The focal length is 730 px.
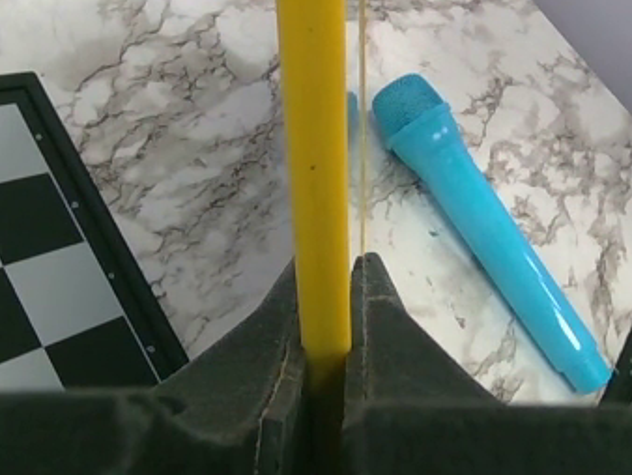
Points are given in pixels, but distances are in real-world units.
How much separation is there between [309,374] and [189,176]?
31.1cm

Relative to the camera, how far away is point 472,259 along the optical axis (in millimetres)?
483

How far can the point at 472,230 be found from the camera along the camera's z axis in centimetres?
46.6

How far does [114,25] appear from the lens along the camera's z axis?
1.351 feet

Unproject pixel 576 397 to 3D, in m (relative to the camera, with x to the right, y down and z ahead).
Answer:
(0.170, 0.104, 0.474)

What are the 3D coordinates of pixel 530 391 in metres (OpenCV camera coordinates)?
(0.133, 0.095, 0.454)

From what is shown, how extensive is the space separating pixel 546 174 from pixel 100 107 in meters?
0.363

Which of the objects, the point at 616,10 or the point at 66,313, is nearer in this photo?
the point at 66,313

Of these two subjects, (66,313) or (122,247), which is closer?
(66,313)

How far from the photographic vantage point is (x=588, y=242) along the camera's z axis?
1.875 feet

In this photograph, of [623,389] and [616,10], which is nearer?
[623,389]

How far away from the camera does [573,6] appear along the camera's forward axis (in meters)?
0.762

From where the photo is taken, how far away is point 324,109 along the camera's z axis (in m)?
0.076

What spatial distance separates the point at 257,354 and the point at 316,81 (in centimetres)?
3.7

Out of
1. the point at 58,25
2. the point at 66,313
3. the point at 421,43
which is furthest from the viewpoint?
the point at 421,43

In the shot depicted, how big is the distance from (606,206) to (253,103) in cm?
34.1

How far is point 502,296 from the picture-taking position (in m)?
0.480

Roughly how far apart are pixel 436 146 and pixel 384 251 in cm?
7.7

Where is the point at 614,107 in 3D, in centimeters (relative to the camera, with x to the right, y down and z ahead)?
(30.5, -13.2, 71.9)

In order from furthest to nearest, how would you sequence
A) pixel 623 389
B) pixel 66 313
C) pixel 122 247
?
pixel 623 389 > pixel 122 247 > pixel 66 313

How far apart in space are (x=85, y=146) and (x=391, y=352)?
0.997 ft

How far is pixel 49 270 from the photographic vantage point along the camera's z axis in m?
0.304

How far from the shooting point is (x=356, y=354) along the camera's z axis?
9.3 centimetres
